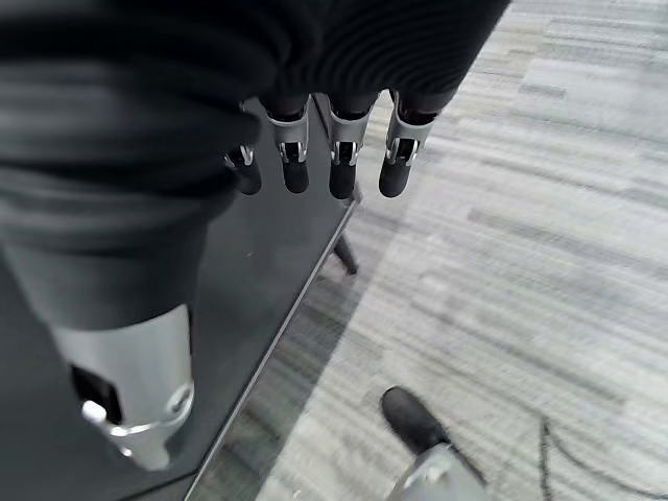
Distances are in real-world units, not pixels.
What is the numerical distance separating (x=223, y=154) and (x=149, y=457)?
0.255ft

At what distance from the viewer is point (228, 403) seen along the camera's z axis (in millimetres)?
372

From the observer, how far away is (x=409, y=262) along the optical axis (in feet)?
2.133

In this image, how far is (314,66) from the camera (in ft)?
0.234

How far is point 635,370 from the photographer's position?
0.487 meters

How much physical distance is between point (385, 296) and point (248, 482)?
1.361 ft

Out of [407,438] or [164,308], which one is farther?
[407,438]

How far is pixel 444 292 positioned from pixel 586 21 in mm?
716

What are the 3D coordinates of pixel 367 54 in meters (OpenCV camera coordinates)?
(0.011, -0.044, 0.069)

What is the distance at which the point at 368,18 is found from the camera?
2.40 inches

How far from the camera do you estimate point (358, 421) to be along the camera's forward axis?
22.56 inches

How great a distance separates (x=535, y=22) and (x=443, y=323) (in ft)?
2.475

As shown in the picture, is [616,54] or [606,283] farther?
[616,54]

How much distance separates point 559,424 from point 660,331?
0.686 ft

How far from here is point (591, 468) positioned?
1.517ft

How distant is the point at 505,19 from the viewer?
801 mm

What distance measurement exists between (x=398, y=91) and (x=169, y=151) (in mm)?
63

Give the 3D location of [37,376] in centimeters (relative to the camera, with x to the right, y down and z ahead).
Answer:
(-15.8, 6.2, 18.8)

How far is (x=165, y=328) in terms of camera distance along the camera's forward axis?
0.070m

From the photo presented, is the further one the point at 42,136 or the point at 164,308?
the point at 164,308

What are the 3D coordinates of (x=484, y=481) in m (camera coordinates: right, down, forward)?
(0.250, 0.319, 0.492)

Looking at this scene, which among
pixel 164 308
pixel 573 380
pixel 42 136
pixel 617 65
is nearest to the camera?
pixel 42 136

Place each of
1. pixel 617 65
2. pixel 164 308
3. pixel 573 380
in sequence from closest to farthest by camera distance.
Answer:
pixel 164 308 → pixel 573 380 → pixel 617 65
